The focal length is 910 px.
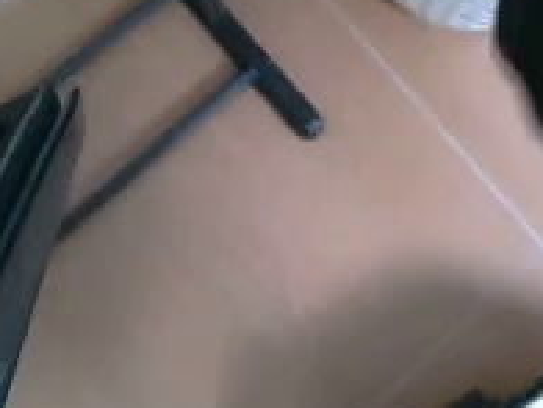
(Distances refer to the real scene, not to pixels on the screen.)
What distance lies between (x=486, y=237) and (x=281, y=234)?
273mm

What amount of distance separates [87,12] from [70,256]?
0.331 meters

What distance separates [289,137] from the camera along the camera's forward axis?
122.5cm

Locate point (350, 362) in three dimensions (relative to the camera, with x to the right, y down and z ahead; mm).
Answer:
(105, 203, 1190)

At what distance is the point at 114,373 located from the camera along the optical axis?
1198mm

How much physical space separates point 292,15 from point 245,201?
0.265 m

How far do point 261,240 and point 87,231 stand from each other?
0.228 meters

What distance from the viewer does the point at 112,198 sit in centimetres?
122.1

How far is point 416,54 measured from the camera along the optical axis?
1.234 m

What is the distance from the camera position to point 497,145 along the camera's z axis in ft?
3.993

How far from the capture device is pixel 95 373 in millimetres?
1198

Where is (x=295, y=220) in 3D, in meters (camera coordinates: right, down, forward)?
(0.033, 0.020, 1.212)

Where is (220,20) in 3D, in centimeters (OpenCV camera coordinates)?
(-6.6, -24.5, 120.9)

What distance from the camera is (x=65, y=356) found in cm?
120.1

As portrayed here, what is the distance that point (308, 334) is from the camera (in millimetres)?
1196

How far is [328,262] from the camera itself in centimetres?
120.5

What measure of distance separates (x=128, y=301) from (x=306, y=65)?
39.1 cm

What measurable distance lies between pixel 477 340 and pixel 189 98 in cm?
49.9
